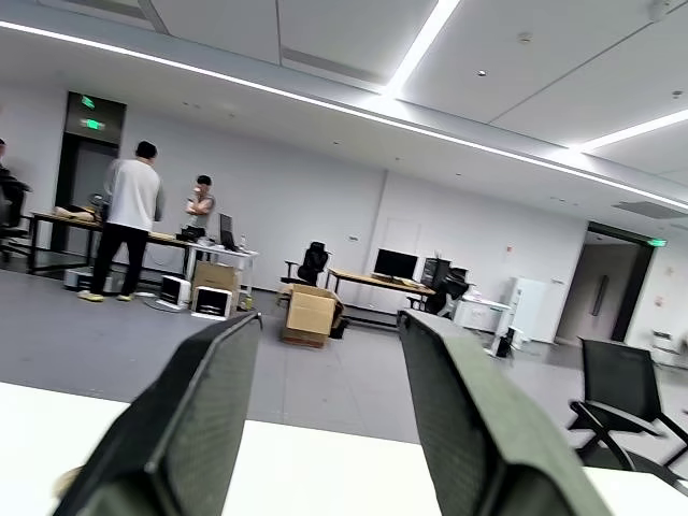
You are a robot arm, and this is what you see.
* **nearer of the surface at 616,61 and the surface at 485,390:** The surface at 485,390.
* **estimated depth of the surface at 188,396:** 60 mm.
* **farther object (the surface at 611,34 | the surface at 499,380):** The surface at 611,34.
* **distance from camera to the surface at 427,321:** 83 mm.
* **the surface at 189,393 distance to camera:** 61 mm.
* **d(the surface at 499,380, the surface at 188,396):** 60 mm.
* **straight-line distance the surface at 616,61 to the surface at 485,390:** 3028 mm.
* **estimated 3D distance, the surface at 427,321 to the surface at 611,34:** 2808 mm.
